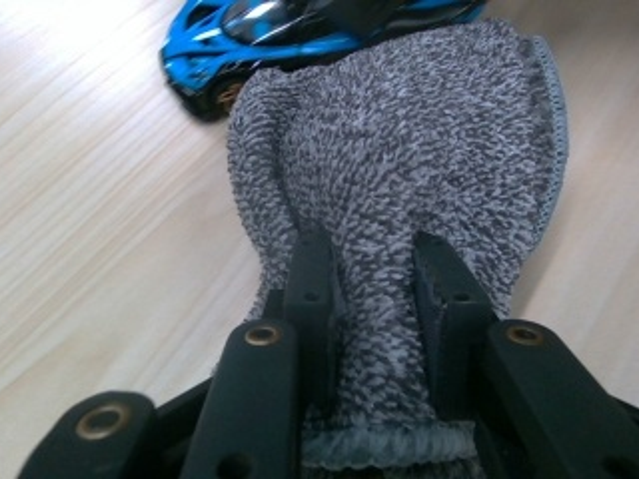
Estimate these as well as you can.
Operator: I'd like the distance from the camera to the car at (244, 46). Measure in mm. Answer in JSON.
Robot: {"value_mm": 186}
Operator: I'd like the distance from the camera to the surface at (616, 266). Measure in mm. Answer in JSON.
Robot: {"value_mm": 157}
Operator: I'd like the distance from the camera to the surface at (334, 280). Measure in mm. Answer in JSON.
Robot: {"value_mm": 88}
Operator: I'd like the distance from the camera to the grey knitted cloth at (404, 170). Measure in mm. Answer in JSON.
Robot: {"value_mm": 104}
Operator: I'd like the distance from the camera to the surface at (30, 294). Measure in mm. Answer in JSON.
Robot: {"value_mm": 173}
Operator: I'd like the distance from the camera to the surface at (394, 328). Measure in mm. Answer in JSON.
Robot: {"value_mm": 85}
